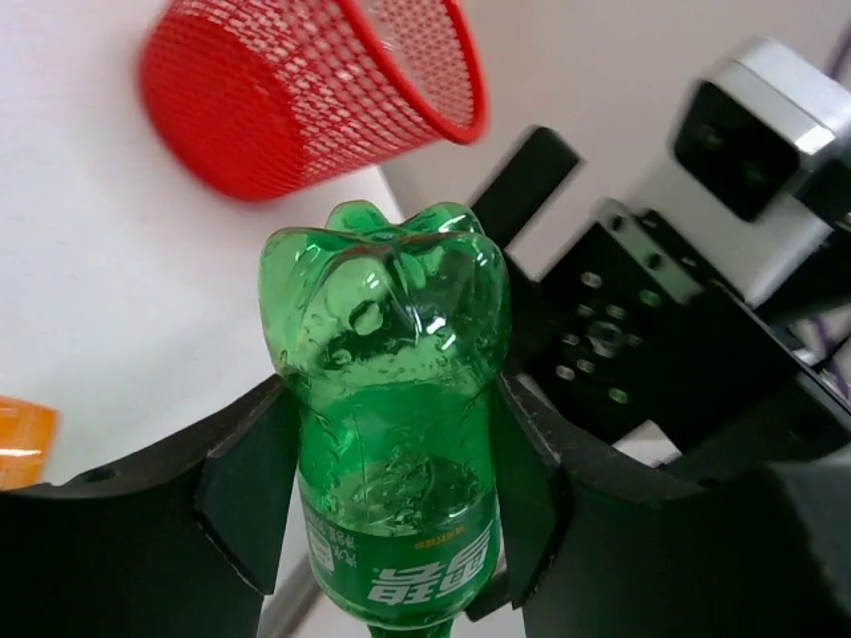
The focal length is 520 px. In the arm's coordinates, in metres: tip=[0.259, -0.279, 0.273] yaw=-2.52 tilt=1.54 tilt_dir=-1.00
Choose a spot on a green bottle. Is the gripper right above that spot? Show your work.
Green bottle: pixel (388, 322)
Spot straight below the gripper: (396, 382)
Offset right in the picture ≈ -0.031 m
Offset up in the picture ≈ -0.006 m, ignoring height (the point only appears above the landing spot because of the viewpoint)
Picture right, in the arm's axes = (cos(yaw), sin(yaw)) = (cos(-2.52), sin(-2.52)) = (-0.813, -0.582)
Picture up, in the arm's axes = (-sin(yaw), cos(yaw)) = (0.582, -0.813)
Move = offset right × picture right + offset up × picture up = -0.031 × (-0.813, -0.582) + (-0.006) × (0.582, -0.813) = (0.022, 0.023) m
Target = tip + move = (0.259, -0.279) + (0.022, 0.023) = (0.281, -0.256) m
Distance to move = √(0.022² + 0.023²) = 0.032 m
Lined up (within 0.02 m)? 0.032 ≥ 0.02, so no
